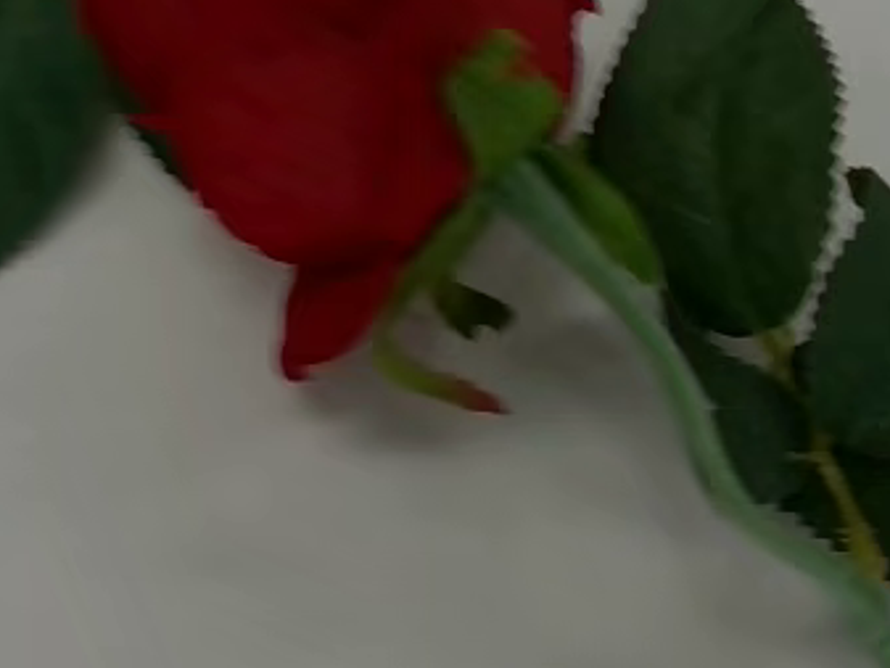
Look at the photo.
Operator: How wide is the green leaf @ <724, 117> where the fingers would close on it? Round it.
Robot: 4 centimeters wide.
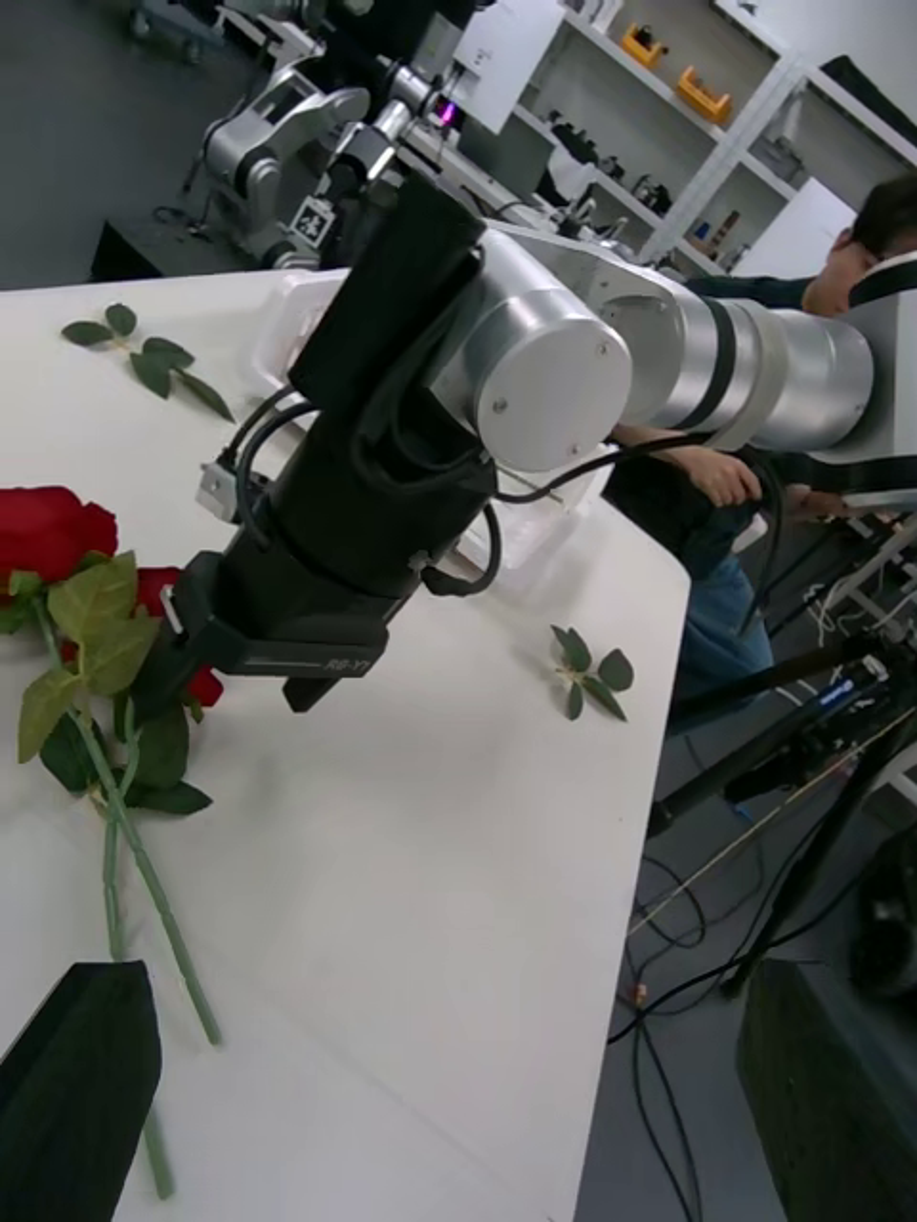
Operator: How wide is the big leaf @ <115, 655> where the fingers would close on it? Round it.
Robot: 3 centimeters wide.
